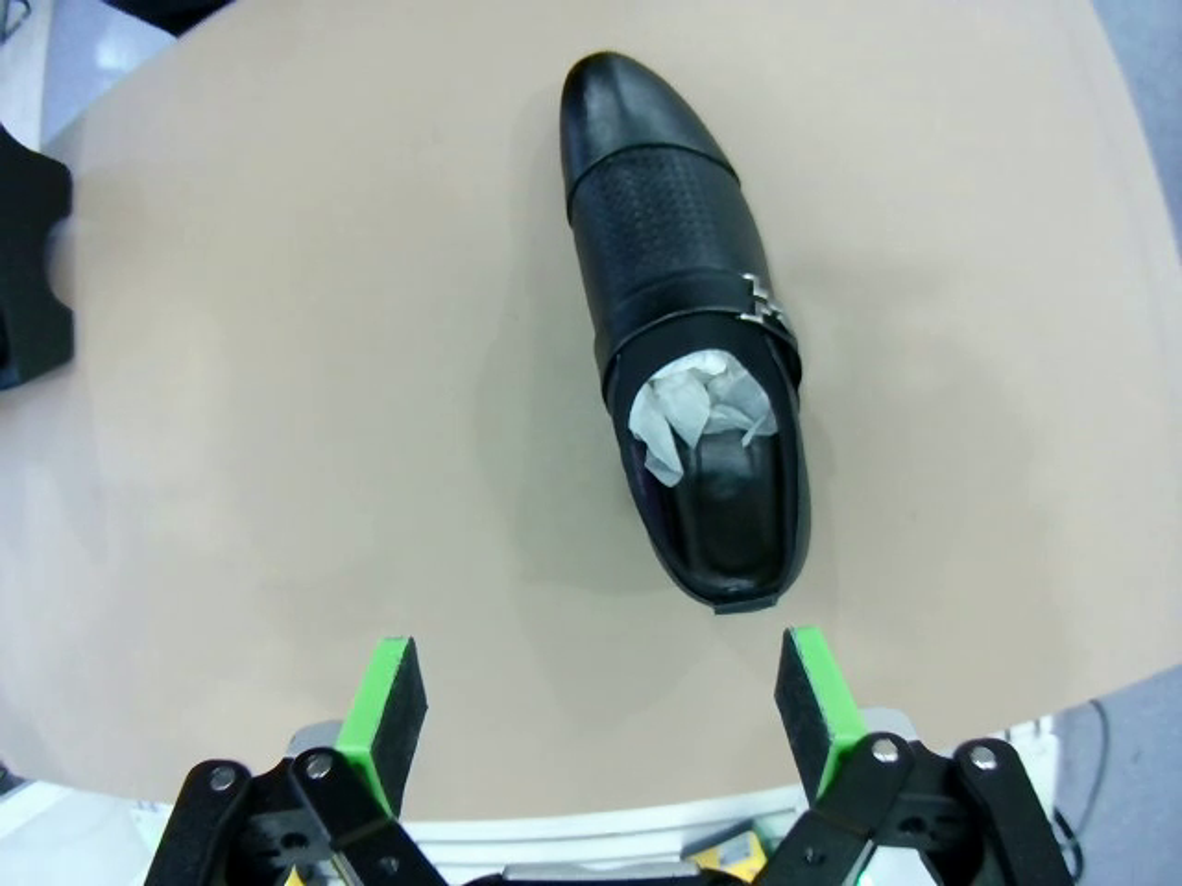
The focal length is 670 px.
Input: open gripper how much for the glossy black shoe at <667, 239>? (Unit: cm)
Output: 7.7 cm
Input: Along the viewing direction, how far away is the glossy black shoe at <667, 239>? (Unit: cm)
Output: 26.6 cm
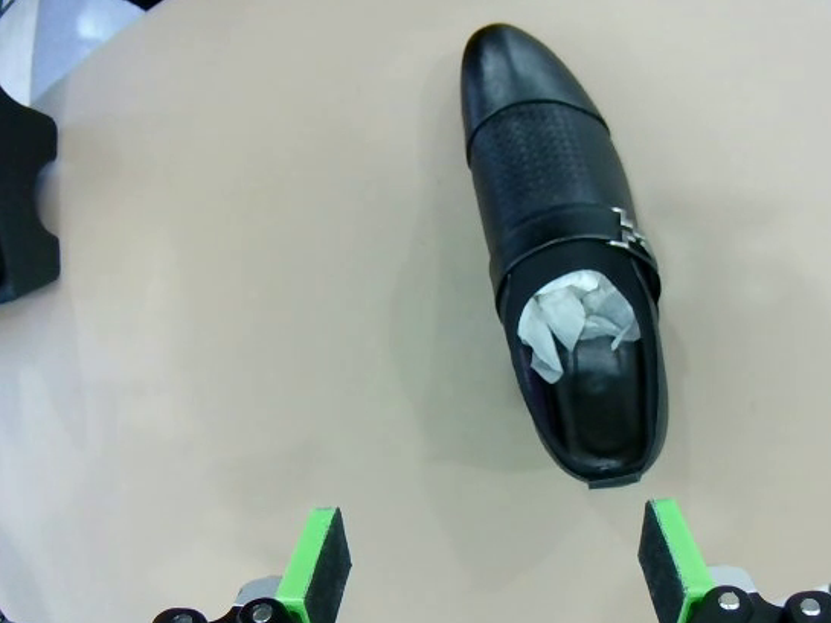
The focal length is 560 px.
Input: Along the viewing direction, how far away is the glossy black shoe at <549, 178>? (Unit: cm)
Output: 26.5 cm
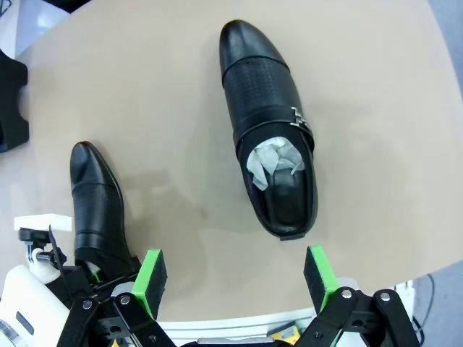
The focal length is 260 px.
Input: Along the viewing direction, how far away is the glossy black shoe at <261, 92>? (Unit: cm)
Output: 26.6 cm
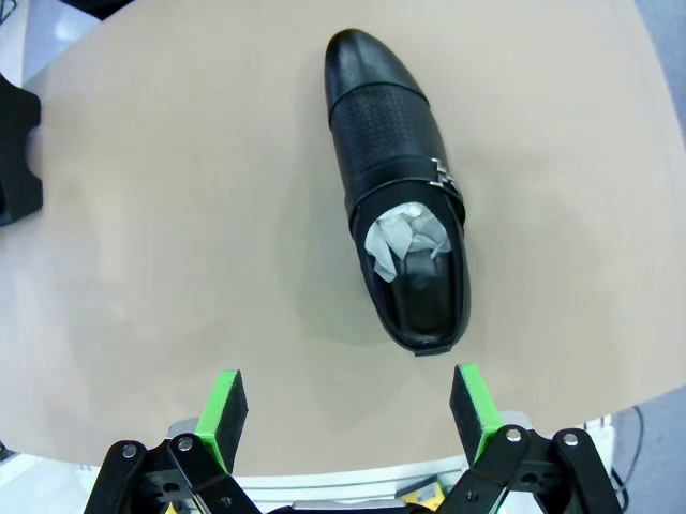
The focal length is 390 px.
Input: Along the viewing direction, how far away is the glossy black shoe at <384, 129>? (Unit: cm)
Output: 26.8 cm
